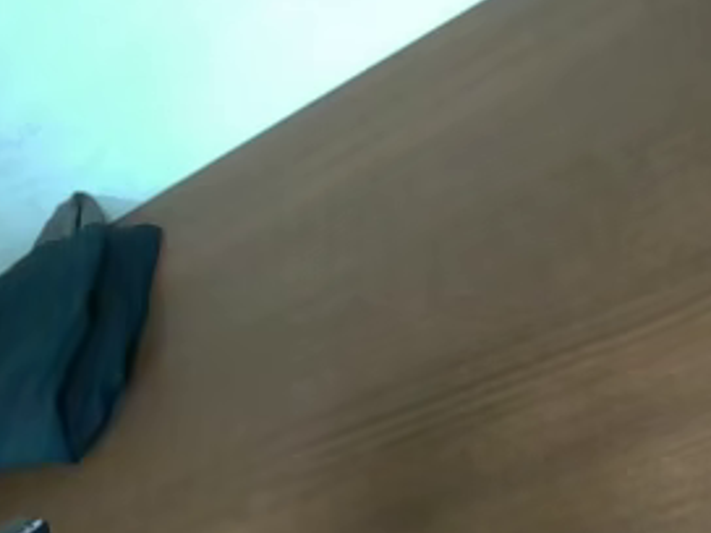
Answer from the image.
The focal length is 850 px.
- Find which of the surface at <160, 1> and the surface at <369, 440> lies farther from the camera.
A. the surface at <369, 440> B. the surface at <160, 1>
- B
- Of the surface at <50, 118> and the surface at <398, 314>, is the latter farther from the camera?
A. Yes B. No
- B
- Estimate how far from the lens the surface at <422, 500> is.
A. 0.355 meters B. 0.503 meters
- B
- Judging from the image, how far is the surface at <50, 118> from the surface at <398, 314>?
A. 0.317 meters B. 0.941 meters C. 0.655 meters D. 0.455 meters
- D
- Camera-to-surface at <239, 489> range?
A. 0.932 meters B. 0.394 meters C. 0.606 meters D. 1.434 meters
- C
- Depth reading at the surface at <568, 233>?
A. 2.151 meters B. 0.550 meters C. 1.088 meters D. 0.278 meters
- B
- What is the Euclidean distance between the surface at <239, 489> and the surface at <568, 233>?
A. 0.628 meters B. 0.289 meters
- B
